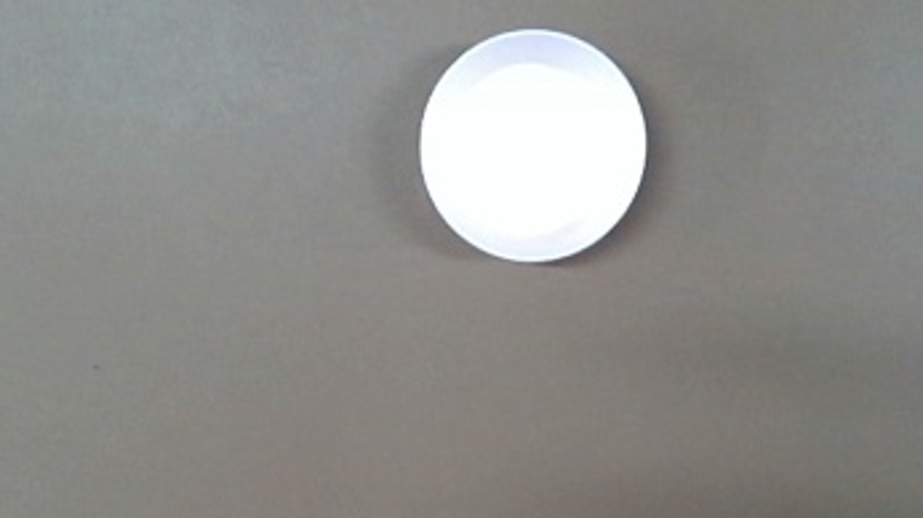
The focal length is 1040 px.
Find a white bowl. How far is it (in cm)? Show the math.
Location: (534, 124)
Opposite edges: (532, 30), (532, 260)
Span in the image = 260 - 30 = 230 px
True span ≈ 12.4 cm
Depth = focal length × true span / span in the image = 1040 × 12.4 / 230 = 56.1 cm
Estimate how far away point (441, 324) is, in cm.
61.8
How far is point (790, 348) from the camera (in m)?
0.612
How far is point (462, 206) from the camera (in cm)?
58.8
